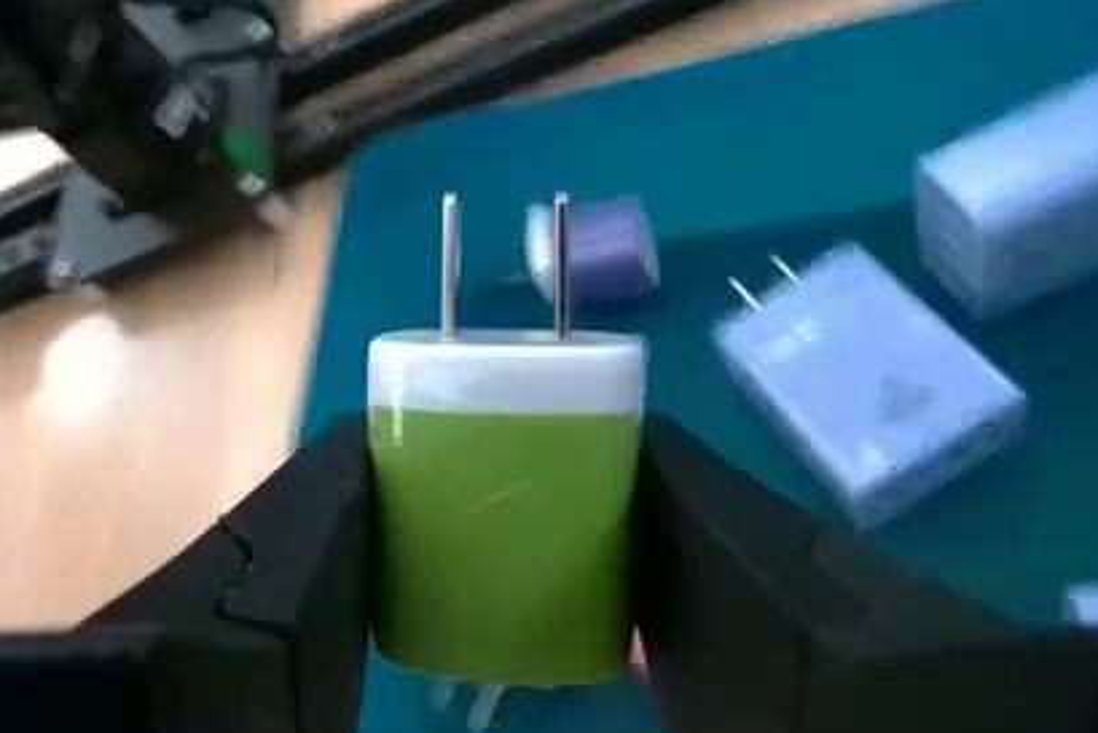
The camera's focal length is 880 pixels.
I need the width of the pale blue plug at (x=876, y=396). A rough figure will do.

My estimate is 6 cm.

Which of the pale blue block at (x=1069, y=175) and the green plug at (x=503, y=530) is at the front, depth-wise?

The green plug is closest.

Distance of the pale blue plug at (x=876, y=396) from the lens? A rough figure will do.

About 20 cm from the camera.

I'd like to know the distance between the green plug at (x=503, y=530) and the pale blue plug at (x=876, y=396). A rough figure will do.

My estimate is 16 cm.

